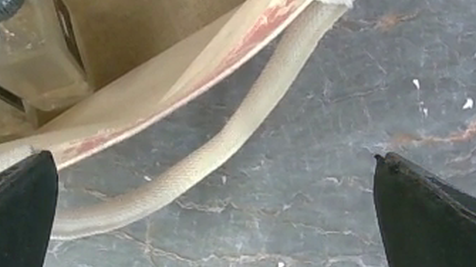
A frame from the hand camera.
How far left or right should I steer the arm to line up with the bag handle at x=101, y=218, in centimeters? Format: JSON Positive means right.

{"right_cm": -6.0}

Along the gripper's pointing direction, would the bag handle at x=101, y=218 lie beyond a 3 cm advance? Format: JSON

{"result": true}

